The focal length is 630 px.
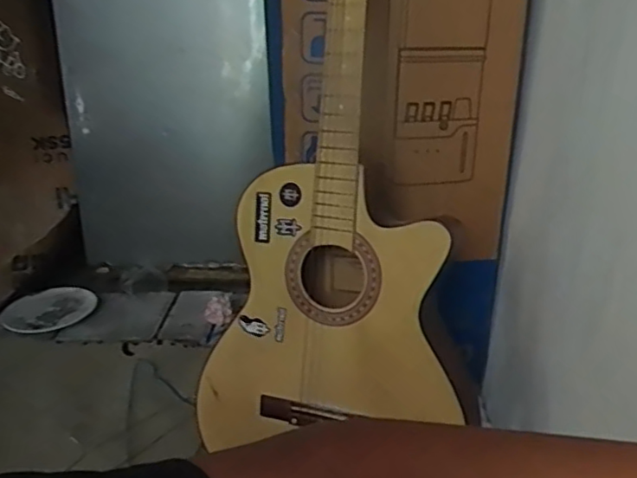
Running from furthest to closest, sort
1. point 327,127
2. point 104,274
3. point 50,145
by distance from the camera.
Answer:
point 104,274 > point 50,145 > point 327,127

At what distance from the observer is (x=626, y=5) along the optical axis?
61.9cm

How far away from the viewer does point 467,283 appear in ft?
3.613

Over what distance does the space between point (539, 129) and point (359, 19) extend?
0.319 metres

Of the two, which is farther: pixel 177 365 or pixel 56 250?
pixel 56 250

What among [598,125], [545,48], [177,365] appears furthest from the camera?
[177,365]

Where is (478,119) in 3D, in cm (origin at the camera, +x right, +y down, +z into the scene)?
(24.6, -18.4, 97.2)

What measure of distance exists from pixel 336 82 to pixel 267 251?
23.6cm

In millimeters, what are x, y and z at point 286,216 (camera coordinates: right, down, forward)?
(-41, -29, 823)

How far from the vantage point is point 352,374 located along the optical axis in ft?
2.533

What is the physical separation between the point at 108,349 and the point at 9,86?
59.6 centimetres

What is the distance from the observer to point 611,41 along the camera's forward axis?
64.8cm

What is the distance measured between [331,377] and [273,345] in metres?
0.102

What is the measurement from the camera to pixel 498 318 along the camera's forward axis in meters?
1.073

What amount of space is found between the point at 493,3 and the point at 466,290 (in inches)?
18.72

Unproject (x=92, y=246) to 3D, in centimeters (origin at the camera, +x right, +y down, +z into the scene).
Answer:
(-55.7, 1.8, 154.5)

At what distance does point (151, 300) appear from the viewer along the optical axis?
148.0 centimetres

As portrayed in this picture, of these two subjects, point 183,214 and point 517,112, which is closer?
point 517,112

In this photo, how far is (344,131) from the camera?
2.571 feet

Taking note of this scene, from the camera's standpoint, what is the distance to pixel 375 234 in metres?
0.778

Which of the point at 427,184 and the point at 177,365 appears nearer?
the point at 427,184

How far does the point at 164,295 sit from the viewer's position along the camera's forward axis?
1491mm
